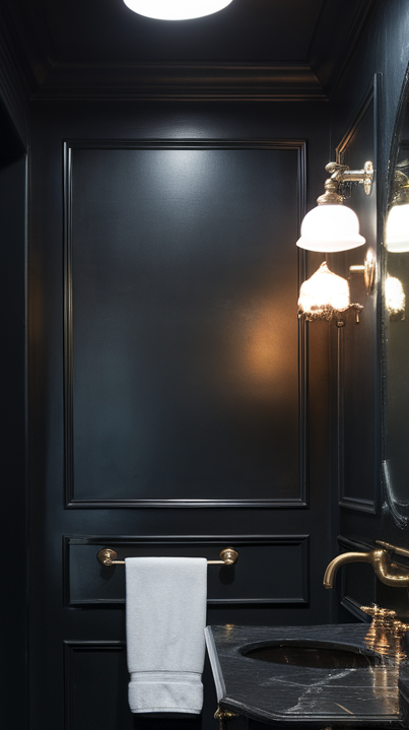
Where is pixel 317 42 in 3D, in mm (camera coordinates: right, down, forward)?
(347, -991, 3023)

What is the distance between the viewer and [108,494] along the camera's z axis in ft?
10.1

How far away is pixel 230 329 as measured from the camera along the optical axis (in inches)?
125

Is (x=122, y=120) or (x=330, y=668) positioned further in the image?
(x=122, y=120)

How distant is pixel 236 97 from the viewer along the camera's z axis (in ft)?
10.6

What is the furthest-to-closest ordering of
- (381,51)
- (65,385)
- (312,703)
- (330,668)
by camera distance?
1. (65,385)
2. (381,51)
3. (330,668)
4. (312,703)

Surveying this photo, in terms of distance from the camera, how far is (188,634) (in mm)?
2884

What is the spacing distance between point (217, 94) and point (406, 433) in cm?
156

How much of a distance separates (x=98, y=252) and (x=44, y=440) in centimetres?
66

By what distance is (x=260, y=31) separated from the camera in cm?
298

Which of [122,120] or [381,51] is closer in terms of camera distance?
[381,51]

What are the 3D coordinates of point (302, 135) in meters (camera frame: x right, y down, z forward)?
(0.33, -0.77, 3.26)

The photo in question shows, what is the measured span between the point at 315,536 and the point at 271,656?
995 millimetres

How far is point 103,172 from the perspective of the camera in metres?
3.21

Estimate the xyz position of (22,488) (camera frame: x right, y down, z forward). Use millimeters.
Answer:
(-590, 401, 2965)

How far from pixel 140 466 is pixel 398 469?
1097 millimetres

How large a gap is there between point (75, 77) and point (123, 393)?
1.05 meters

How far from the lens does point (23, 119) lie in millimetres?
3094

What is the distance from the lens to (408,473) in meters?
2.15

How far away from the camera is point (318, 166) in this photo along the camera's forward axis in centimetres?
325

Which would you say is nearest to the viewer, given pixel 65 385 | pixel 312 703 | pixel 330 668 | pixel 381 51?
pixel 312 703

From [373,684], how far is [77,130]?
2.15 m
